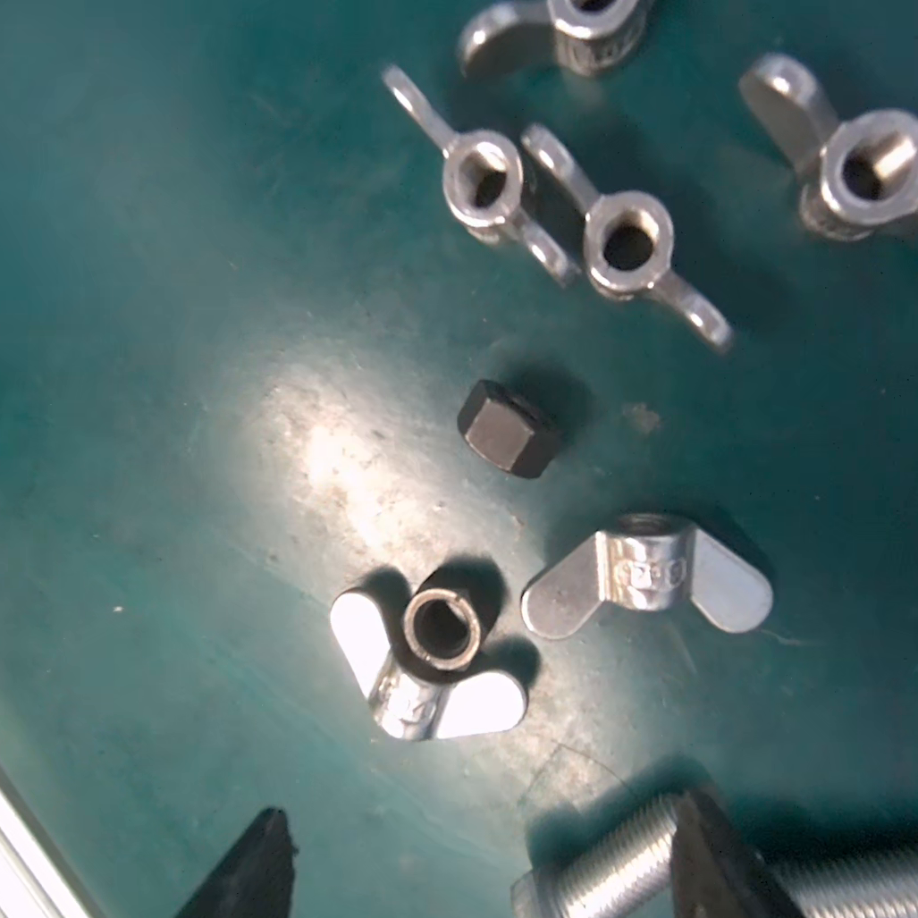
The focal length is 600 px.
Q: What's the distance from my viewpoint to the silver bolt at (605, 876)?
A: The silver bolt at (605, 876) sits about 0.146 metres away.
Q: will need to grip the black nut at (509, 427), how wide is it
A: I'd put it at 0.014 metres.
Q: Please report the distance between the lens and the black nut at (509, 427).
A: The camera is 0.128 metres from the black nut at (509, 427).
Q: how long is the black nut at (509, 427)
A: Around 0.022 metres long.
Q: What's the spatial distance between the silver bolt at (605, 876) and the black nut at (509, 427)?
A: The distance is about 0.104 metres.
